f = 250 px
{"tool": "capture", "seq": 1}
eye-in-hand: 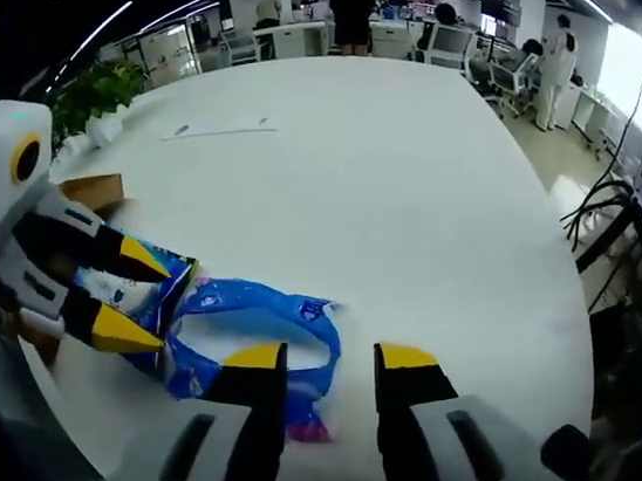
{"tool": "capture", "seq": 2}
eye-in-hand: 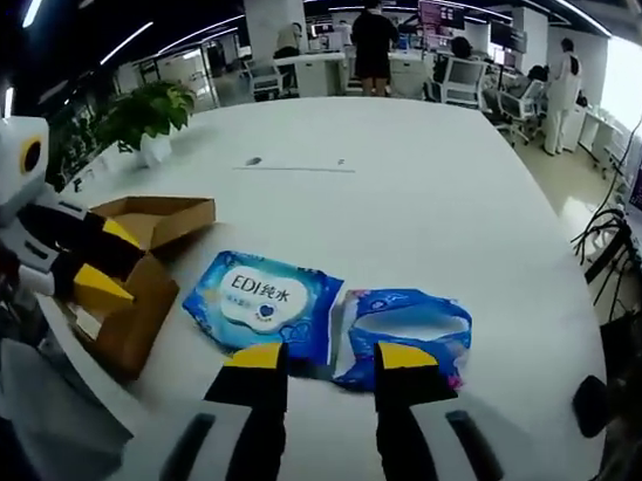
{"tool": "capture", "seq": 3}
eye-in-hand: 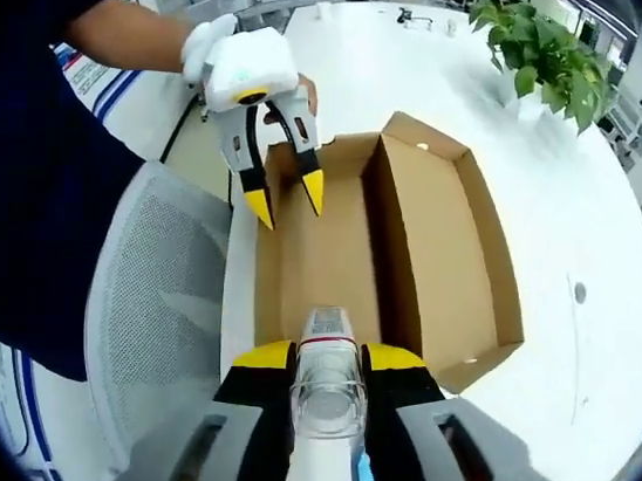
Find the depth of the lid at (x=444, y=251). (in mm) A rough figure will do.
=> approx. 254 mm
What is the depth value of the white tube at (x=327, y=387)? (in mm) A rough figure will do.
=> approx. 72 mm
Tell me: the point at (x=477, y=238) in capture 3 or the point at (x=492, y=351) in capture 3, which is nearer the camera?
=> the point at (x=492, y=351) in capture 3
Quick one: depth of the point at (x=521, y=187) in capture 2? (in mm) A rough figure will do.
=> approx. 400 mm
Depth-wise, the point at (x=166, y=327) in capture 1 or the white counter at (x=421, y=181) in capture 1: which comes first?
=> the point at (x=166, y=327) in capture 1
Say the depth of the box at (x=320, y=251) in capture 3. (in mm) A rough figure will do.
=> approx. 337 mm
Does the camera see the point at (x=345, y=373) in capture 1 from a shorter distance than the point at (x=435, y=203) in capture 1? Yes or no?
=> yes
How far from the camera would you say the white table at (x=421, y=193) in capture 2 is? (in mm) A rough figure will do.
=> approx. 413 mm
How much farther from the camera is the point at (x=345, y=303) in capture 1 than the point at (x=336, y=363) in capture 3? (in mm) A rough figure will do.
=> 108 mm
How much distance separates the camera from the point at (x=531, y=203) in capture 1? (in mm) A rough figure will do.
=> approx. 242 mm
